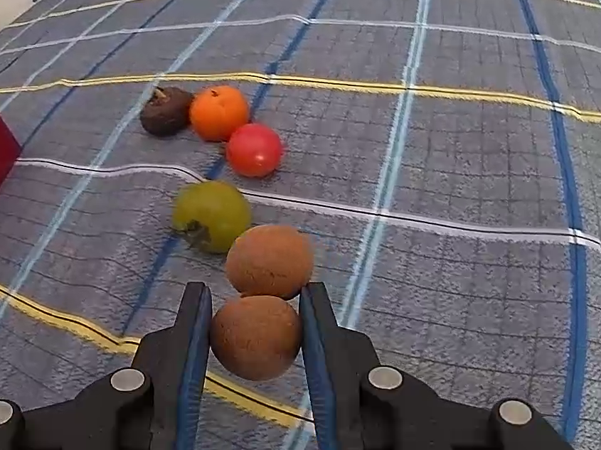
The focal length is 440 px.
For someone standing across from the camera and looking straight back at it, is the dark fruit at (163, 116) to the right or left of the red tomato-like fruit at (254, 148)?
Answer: right
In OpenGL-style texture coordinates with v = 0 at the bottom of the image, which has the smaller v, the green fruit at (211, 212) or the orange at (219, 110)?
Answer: the green fruit
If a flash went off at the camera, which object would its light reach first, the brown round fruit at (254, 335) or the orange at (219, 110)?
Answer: the brown round fruit
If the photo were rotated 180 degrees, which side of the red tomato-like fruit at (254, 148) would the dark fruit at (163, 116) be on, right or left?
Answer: right
